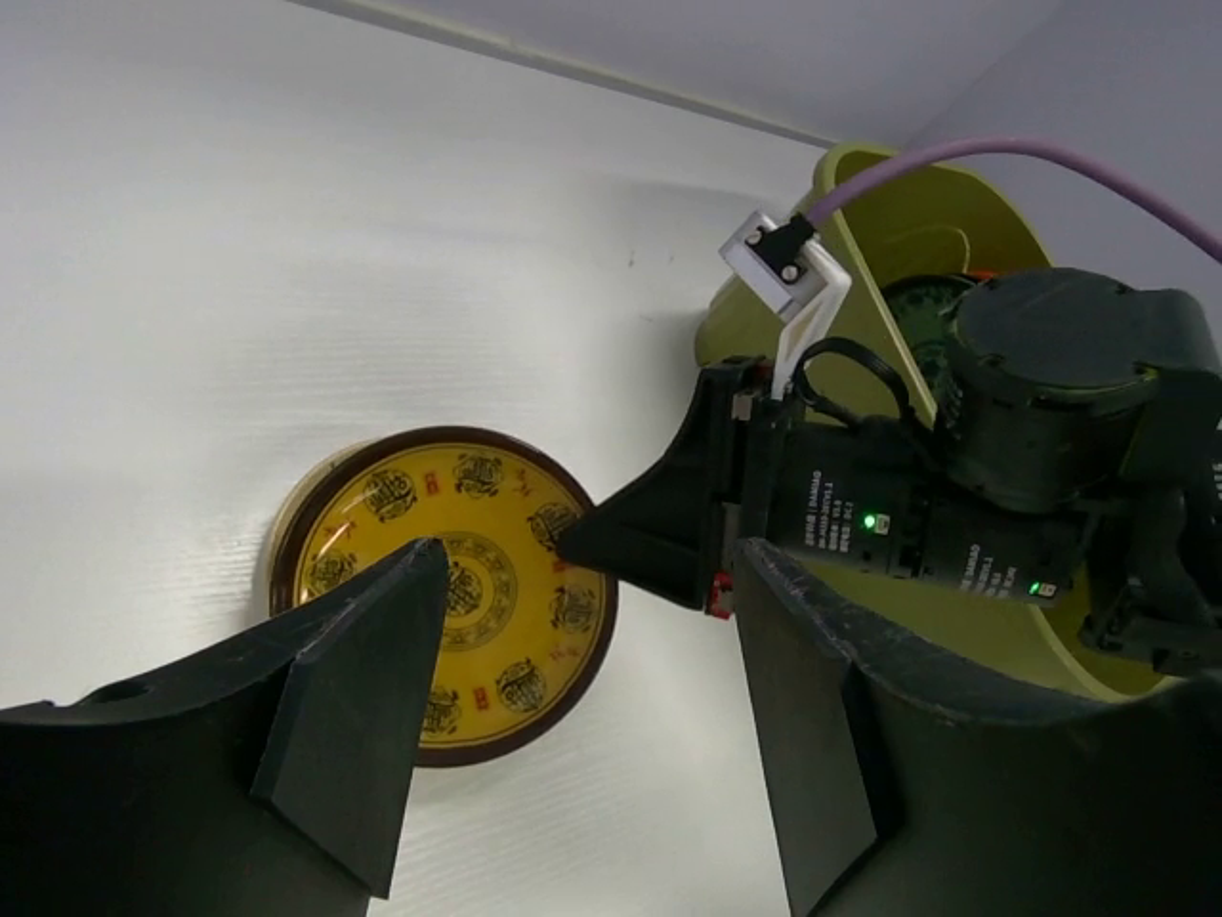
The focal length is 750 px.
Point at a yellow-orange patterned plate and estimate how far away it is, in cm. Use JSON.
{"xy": [527, 616], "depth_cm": 35.5}
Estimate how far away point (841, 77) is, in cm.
78.7
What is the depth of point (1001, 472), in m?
0.226
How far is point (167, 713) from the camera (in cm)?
6.2
